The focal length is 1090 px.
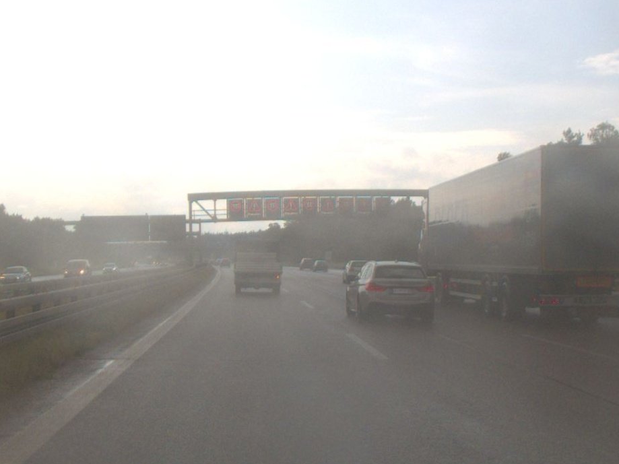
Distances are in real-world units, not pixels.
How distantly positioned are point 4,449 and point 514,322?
16752mm

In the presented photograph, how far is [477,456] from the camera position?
28.3 ft

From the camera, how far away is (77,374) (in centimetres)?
1454

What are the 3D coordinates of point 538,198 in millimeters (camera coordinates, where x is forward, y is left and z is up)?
(23921, -4993, 690)

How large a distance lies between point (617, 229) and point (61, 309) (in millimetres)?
12390

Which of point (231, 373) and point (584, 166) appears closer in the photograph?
point (231, 373)

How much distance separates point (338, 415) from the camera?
11.0 m

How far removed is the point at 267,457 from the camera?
28.2 ft

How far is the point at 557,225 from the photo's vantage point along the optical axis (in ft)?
77.6

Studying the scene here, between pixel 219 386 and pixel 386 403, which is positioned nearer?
pixel 386 403

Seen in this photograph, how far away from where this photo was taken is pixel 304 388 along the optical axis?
13222 millimetres

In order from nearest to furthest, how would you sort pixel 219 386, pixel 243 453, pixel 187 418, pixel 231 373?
pixel 243 453, pixel 187 418, pixel 219 386, pixel 231 373

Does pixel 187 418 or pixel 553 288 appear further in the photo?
pixel 553 288

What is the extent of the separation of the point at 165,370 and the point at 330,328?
10.0 m

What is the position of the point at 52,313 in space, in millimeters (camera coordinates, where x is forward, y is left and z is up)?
(17108, 4065, -1229)

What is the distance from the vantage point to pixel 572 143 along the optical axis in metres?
23.8

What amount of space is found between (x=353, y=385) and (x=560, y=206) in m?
11.7

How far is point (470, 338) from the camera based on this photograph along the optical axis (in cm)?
2453

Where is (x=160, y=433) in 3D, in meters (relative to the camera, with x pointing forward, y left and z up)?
(9.75, 1.34, -1.73)

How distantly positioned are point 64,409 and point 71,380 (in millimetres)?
2905

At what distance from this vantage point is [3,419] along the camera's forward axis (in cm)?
1059

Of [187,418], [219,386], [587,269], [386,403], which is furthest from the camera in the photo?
[587,269]

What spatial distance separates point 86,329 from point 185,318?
9.22 metres
